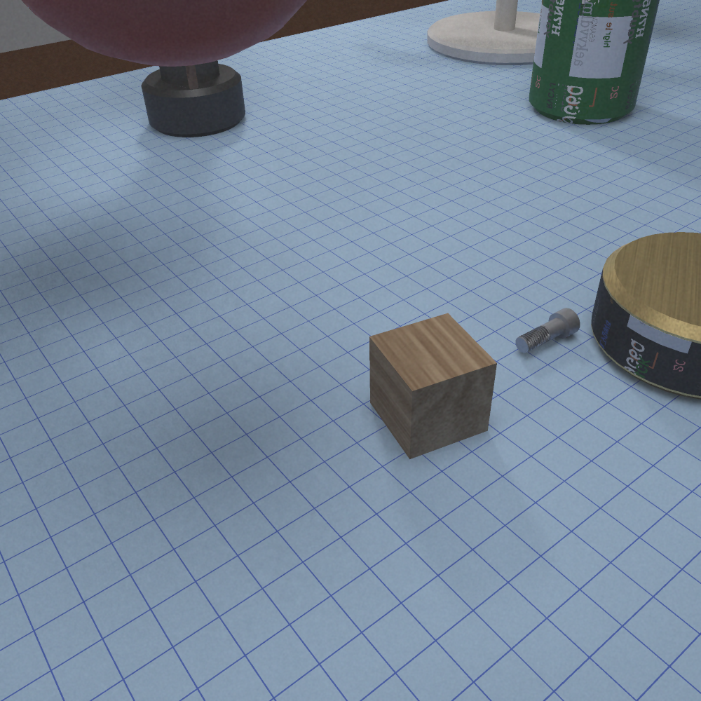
Q: How far does the camera sit from the bolt at column 550, row 330?
A: 0.305 m
B: 0.464 m
A: A
Q: Give me the range from the camera to the cube at column 430, row 384.
A: 1.355 m
B: 0.241 m
C: 0.428 m
D: 0.762 m
A: B
Q: what depth is the spot at column 620, row 277 at
A: 0.573 m
B: 0.290 m
C: 1.130 m
D: 0.147 m
A: B
Q: Range to the spot at column 377, row 348?
A: 0.130 m
B: 0.259 m
A: B
